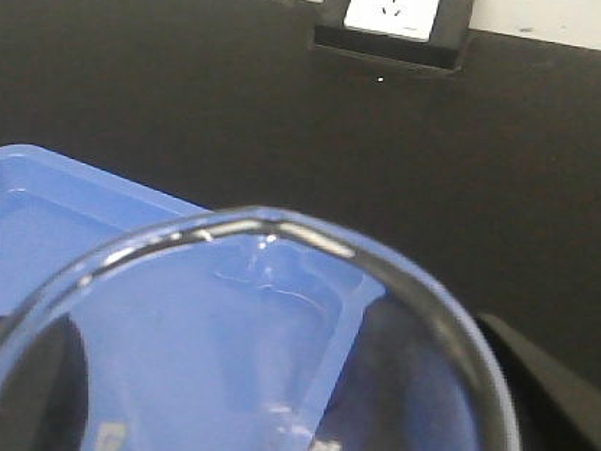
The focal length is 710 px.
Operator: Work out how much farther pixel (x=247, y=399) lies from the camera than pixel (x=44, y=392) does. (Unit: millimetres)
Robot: Depth difference is 30 mm.
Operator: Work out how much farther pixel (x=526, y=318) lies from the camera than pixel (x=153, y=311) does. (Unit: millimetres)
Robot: Depth difference is 383 mm.
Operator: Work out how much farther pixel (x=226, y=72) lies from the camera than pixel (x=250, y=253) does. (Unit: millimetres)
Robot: Depth difference is 584 mm.
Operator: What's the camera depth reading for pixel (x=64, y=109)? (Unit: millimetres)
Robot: It's 641 mm away.
